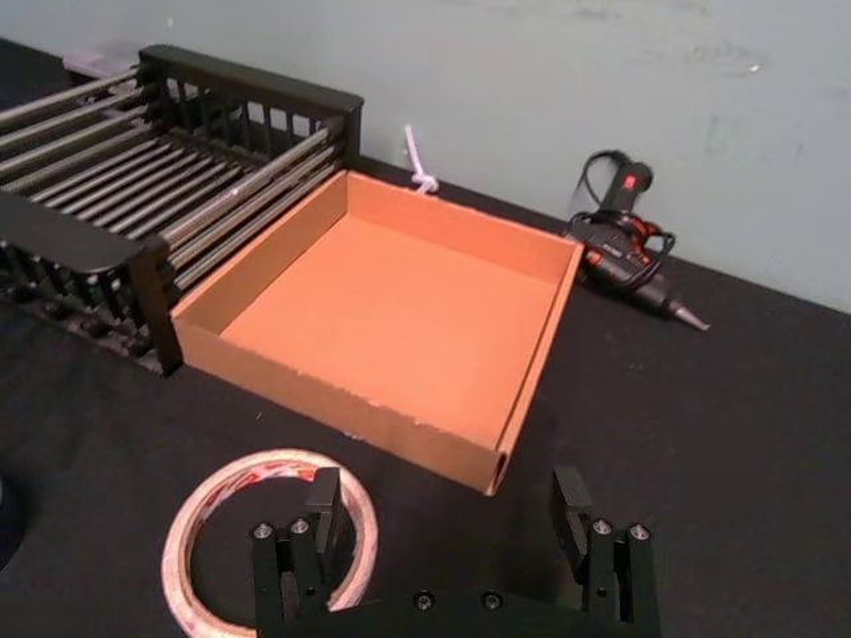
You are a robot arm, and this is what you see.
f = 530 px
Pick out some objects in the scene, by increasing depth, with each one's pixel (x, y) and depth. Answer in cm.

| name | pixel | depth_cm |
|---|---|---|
| tape roll | [190, 614] | 20.6 |
| cardboard box | [420, 328] | 35.3 |
| black dish rack | [120, 194] | 41.3 |

